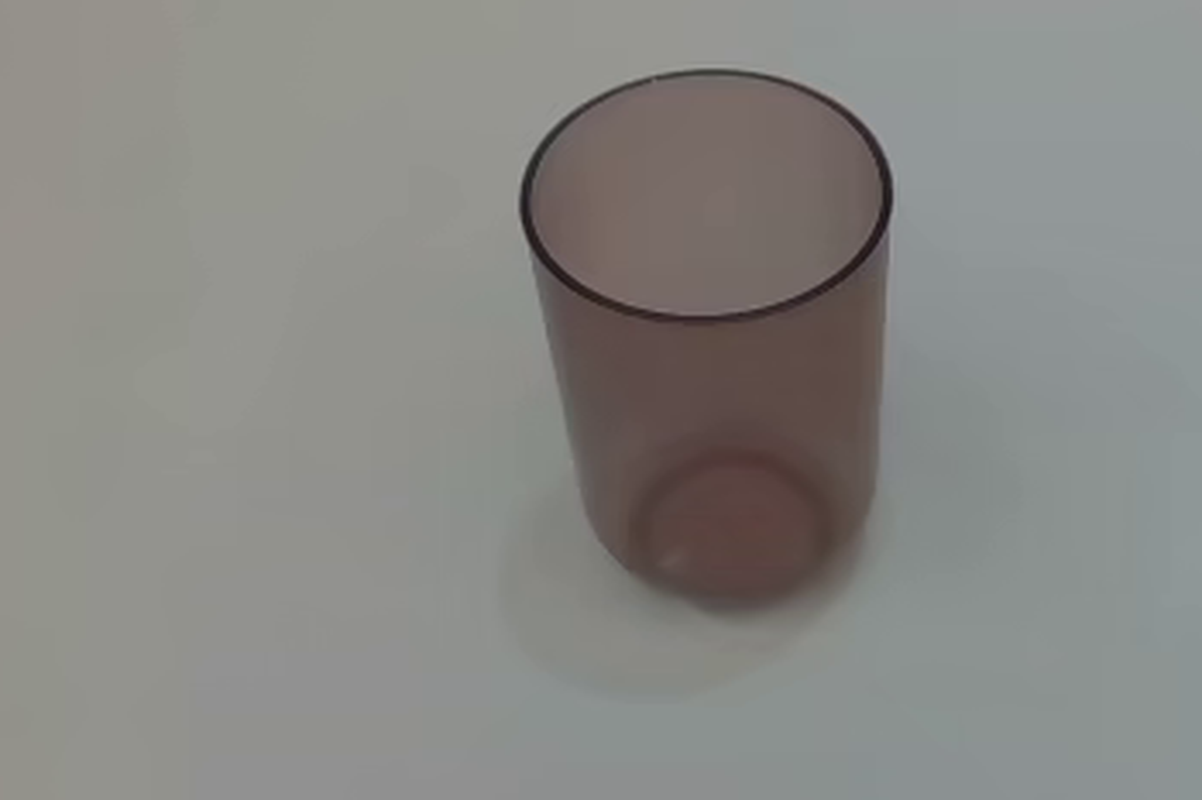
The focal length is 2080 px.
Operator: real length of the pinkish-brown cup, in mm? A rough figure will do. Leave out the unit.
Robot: 115
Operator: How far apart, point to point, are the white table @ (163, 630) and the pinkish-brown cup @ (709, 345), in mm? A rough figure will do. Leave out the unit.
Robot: 152
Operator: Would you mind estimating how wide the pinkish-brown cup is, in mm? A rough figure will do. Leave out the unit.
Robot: 67
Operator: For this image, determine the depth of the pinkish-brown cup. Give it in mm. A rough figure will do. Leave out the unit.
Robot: 393
